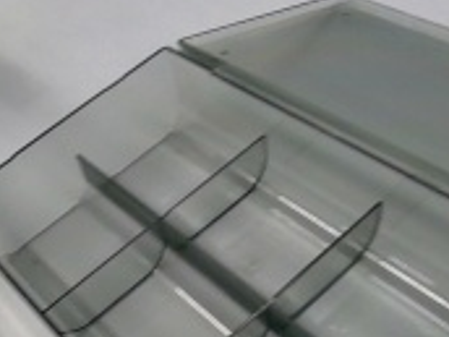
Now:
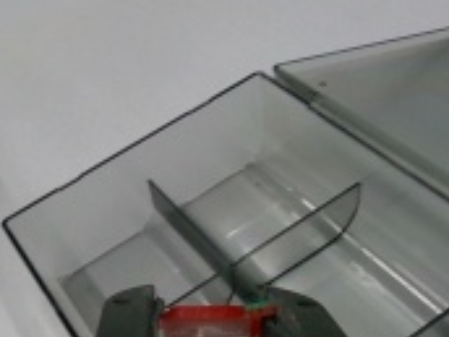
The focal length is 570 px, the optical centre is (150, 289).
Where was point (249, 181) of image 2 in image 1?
[171, 149]
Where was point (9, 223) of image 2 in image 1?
out of view
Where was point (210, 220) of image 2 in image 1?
[139, 187]
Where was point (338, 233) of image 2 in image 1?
[253, 184]
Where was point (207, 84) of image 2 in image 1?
[124, 67]
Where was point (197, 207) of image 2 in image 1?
[126, 176]
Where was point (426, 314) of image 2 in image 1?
[335, 243]
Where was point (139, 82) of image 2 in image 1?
[61, 71]
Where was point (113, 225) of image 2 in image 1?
[51, 201]
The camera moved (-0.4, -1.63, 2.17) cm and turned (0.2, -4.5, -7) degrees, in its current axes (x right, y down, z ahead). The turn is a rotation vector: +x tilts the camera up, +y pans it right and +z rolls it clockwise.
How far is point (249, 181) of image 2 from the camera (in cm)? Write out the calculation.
In image 1: (171, 149)
Lens distortion: small
With the camera's turn undone = (171, 149) rotated by (-0.2, 4.5, 7) degrees = (233, 156)
Disparity in y = 156 − 181 = -25 px
Pixels from centre = 156 − 289 = -133 px
Depth = (focal length × move down − pixels from centre × move ahead) / disparity = (570 × (-1.63) − (-133) × 2.17) / (-25) = (-929.1 − (-288.61)) / (-25) = -640.49 / (-25) = 25.6 cm
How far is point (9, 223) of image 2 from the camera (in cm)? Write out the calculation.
In image 1: out of view, so can't triangulate
Estimated depth ≈ 21.2 cm
